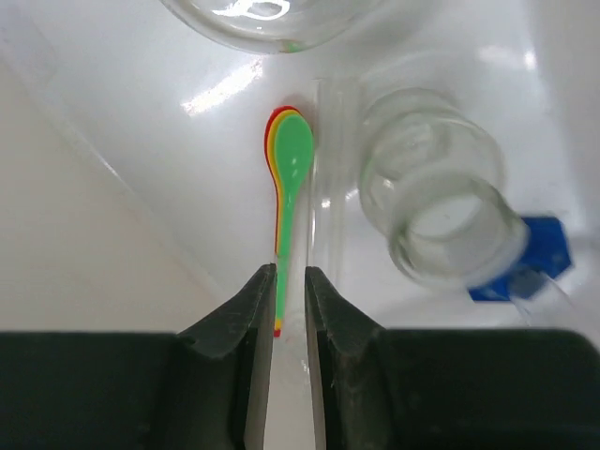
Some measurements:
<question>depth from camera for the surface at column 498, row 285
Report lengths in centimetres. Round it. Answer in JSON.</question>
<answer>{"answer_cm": 18}</answer>
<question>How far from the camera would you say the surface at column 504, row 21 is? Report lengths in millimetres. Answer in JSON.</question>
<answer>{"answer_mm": 137}</answer>
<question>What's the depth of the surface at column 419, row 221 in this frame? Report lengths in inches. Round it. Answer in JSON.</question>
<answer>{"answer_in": 4}</answer>
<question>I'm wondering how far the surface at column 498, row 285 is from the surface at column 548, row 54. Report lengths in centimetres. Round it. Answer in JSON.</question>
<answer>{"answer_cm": 11}</answer>
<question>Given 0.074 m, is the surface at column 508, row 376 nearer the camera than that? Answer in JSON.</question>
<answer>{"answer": true}</answer>
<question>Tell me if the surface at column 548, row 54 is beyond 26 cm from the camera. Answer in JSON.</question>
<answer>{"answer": false}</answer>
